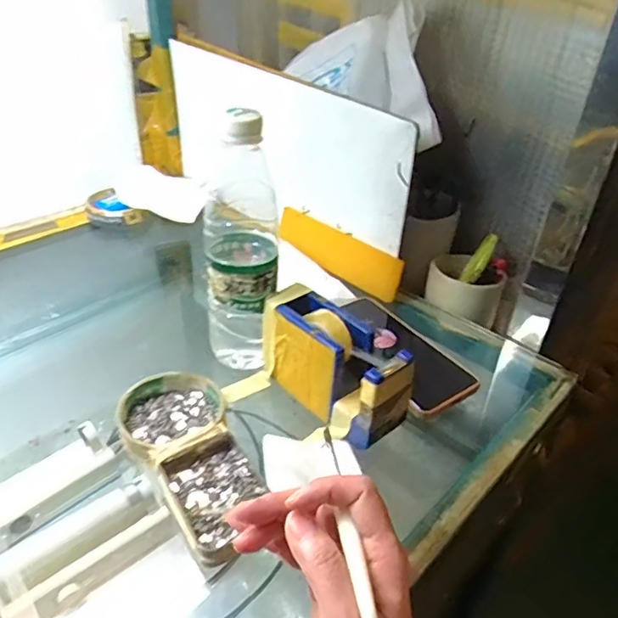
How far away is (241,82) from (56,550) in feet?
1.815

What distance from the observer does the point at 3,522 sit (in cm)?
53.5

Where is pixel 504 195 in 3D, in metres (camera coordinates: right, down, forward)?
(0.226, -0.131, 0.629)

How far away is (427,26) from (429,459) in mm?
516

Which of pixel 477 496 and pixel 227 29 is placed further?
pixel 227 29

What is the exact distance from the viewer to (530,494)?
1.688ft

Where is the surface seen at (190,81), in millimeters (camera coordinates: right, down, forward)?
(-165, -316, 757)

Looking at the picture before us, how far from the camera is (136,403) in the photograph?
457 mm

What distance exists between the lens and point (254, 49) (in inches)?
35.67

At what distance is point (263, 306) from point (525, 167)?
1.096 ft

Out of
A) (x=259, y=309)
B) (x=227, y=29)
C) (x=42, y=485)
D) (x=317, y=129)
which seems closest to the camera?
(x=259, y=309)

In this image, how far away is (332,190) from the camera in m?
0.652

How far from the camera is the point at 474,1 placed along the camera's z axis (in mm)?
576

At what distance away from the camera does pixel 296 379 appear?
465 millimetres

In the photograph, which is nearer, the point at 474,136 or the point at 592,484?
the point at 592,484

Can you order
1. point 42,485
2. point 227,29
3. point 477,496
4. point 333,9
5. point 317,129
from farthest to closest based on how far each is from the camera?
point 227,29, point 333,9, point 317,129, point 42,485, point 477,496

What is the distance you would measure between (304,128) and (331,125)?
0.045 meters

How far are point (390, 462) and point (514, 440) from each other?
23.6cm

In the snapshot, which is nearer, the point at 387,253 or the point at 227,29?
the point at 387,253

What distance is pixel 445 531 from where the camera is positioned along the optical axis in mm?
387

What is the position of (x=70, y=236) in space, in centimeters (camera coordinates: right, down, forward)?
(-33.4, -10.2, 76.2)

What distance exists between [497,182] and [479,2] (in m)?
0.191

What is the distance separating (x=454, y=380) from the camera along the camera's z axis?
20.36 inches
